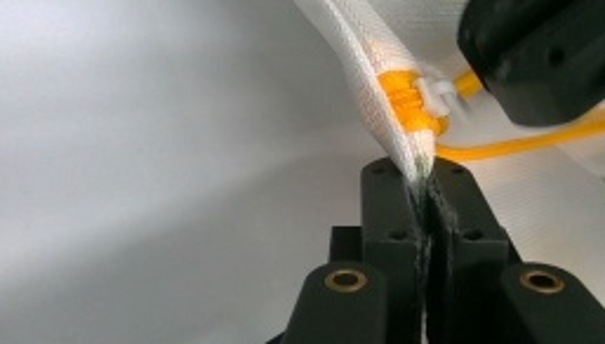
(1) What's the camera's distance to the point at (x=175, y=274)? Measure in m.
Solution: approximately 0.125 m
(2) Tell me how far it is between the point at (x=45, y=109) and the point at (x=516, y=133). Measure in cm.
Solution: approximately 17.0 cm
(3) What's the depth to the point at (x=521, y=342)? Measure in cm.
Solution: approximately 6.1 cm
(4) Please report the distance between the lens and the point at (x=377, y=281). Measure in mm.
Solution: approximately 71 mm
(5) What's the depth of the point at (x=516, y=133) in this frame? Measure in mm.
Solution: approximately 207 mm
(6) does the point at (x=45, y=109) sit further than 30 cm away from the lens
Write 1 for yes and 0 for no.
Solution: 0
